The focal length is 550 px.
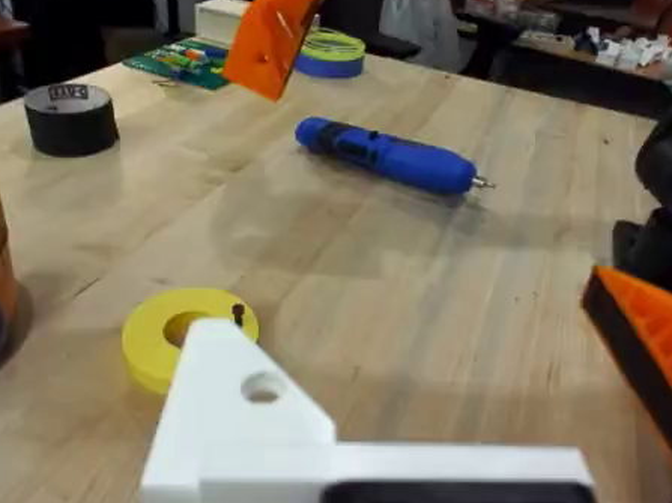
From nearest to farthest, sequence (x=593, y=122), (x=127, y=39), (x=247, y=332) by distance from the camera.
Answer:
(x=247, y=332) → (x=593, y=122) → (x=127, y=39)

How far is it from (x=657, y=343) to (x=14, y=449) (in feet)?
1.040

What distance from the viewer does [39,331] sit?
1.224 ft

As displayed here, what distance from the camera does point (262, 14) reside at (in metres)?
0.327

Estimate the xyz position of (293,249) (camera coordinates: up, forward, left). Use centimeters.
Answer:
(0.1, 48.1, 3.7)

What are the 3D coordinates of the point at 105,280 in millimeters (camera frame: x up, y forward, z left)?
(-22, 423, 178)

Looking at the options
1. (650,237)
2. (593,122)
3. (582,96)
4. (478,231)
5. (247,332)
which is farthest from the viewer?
(582,96)

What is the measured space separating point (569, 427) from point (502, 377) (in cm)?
5.2

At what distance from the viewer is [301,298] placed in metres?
0.432

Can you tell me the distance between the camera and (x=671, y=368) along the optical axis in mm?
162

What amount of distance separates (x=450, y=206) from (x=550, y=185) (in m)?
0.152

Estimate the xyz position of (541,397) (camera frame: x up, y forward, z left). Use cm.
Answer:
(-10.0, 37.7, -14.1)

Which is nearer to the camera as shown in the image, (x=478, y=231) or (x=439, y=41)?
(x=478, y=231)

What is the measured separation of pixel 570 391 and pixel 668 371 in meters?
0.242

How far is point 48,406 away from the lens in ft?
1.067

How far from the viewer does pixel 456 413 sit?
1.171 ft

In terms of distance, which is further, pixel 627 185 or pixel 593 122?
pixel 593 122

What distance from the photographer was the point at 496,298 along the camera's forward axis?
46.1 centimetres

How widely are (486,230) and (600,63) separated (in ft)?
5.207

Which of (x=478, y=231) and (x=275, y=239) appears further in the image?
(x=478, y=231)

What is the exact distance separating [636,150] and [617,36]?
138.5 centimetres

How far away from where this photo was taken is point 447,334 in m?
0.418

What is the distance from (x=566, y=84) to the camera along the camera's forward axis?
6.517 ft
